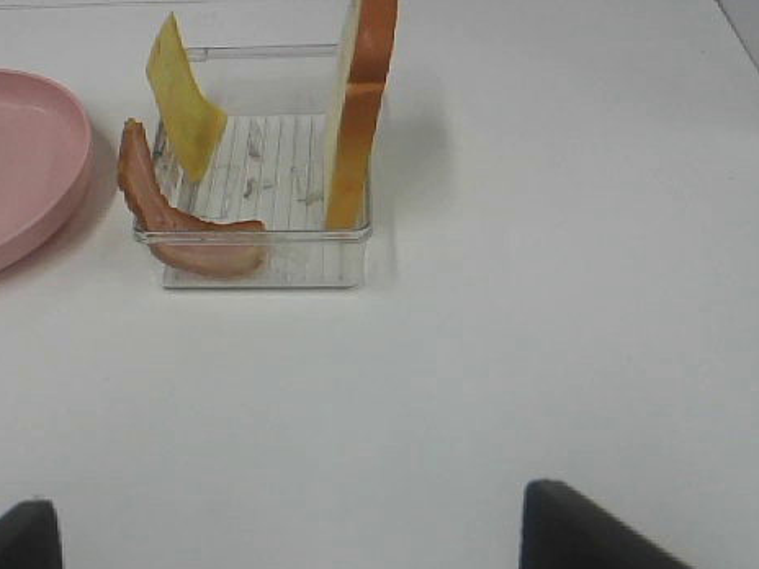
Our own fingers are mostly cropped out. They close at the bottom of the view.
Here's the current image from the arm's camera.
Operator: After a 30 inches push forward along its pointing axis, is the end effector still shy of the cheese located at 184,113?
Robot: no
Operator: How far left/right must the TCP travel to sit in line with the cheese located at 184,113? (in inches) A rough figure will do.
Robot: 2 to the left
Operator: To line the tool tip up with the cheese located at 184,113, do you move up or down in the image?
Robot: up
